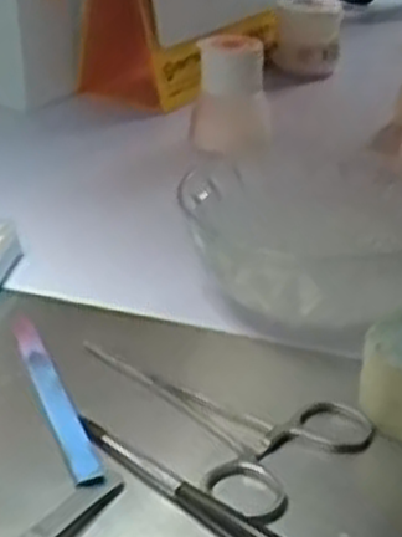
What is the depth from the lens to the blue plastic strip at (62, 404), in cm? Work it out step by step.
Opposite edges: (15, 320), (94, 484)
Physical size across the view ≈ 6.7 cm
Apparent size = √((94 − 15)² + (484 − 320)²) = 182 px
Focal length ≈ 990 px
Distance from the camera = focal length × physical size ÷ apparent size = 990 × 6.7 ÷ 182 = 36.4 cm
